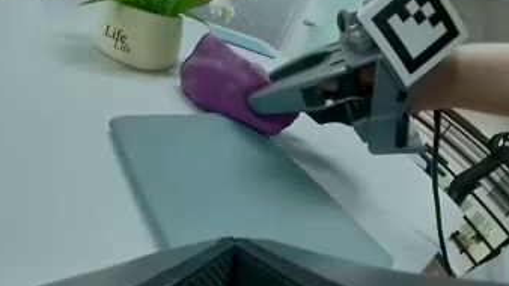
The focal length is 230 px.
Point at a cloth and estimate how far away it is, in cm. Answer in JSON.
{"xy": [228, 82], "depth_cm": 23.7}
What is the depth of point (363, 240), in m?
0.165
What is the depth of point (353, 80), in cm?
17.7
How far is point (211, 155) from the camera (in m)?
0.186
